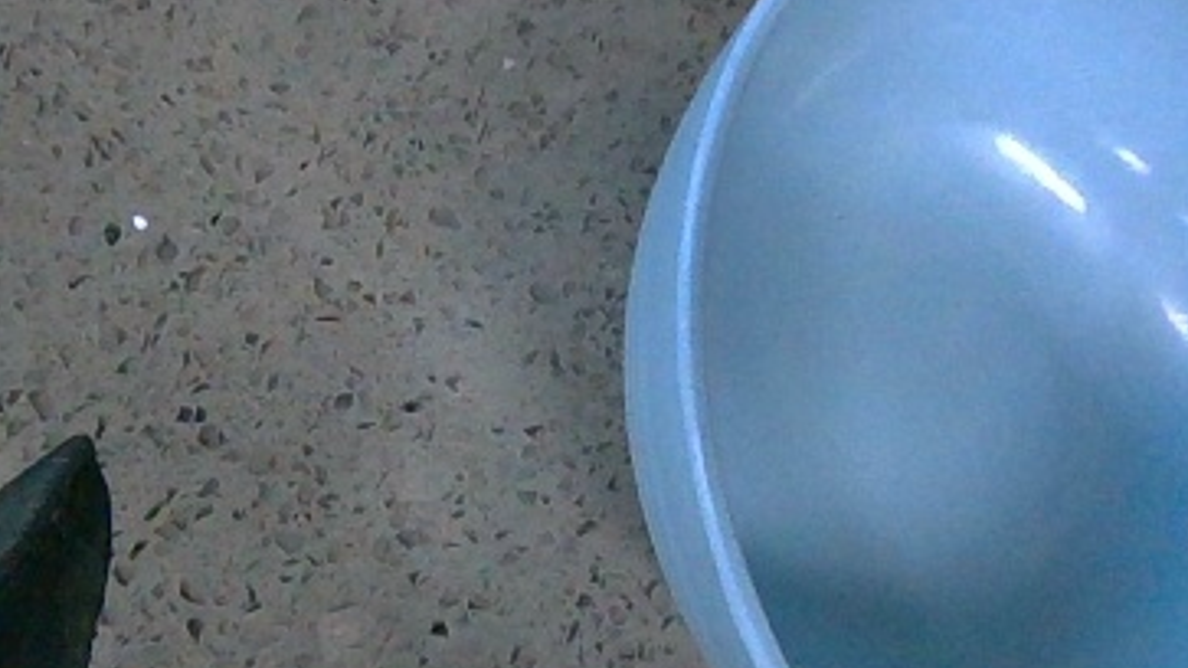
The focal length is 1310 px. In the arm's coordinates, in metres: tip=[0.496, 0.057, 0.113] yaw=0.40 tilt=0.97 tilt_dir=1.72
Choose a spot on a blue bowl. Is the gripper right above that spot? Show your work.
Blue bowl: pixel (1078, 394)
Spot straight below the gripper: (371, 590)
Gap right in the image ≈ 0.115 m
Gap up in the image ≈ 0.037 m
Image right, in the arm's axes = (cos(yaw), sin(yaw)) = (cos(0.40), sin(0.40)) = (0.921, 0.389)
Image up, in the arm's axes = (-sin(yaw), cos(yaw)) = (-0.389, 0.921)
Move = gap right · image right + gap up · image up = 0.115 · (0.921, 0.389) + 0.037 · (-0.389, 0.921) = (0.092, 0.079) m
Target = tip + move = (0.496, 0.057) + (0.092, 0.079) = (0.588, 0.136) m
Length of the move = √(0.092² + 0.079²) = 0.121 m
Lined up (within 0.02 m)? 0.121 ≥ 0.02, so no
